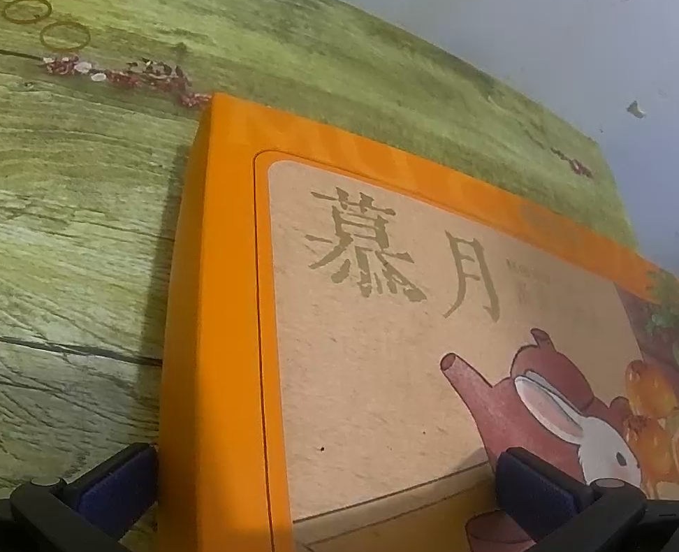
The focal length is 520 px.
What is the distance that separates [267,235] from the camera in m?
0.162

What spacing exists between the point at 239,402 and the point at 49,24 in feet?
0.869

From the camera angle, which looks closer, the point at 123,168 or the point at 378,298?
the point at 378,298

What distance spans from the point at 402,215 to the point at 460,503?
10.8 centimetres

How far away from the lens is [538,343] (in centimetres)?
19.4

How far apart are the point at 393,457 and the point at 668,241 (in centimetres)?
77.7

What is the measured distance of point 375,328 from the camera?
0.160 metres

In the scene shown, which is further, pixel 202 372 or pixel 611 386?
pixel 611 386

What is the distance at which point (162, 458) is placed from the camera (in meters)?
0.133

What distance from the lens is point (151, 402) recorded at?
185 mm

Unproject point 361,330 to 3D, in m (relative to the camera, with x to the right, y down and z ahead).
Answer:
(0.007, 0.016, 0.157)

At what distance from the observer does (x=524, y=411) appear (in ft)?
0.554

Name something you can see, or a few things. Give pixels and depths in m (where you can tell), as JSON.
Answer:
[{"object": "rubber bands", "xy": [50, 33]}, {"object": "big orange box", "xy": [466, 315], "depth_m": 0.183}]

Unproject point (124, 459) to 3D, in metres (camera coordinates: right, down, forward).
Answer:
(-0.053, 0.045, 0.116)

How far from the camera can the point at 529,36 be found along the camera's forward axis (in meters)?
0.439

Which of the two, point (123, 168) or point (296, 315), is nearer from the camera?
point (296, 315)

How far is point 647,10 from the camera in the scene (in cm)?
39.3

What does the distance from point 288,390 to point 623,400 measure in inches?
6.13
